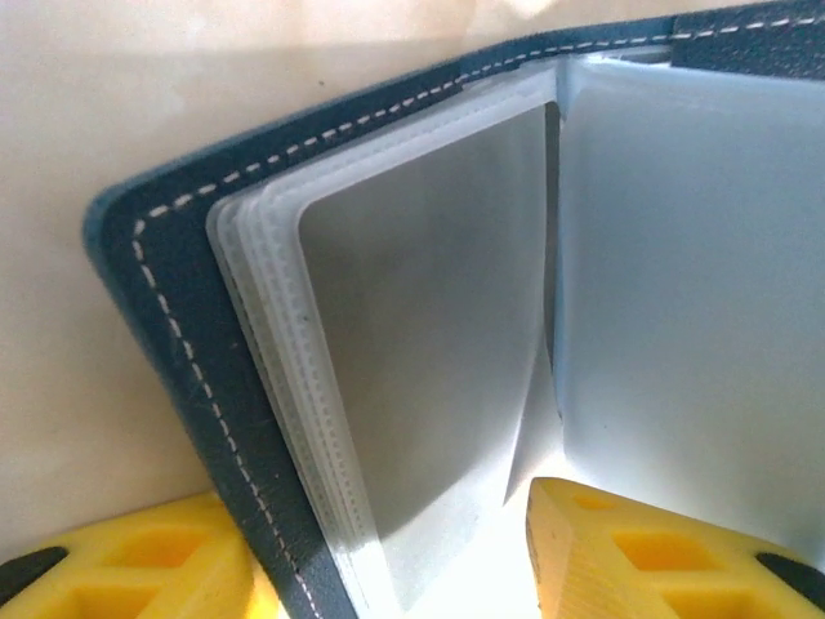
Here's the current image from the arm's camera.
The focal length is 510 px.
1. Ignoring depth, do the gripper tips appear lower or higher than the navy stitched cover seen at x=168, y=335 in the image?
Lower.
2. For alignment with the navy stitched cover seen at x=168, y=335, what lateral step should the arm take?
Left: 2.8cm.
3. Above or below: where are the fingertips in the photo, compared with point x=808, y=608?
Above.
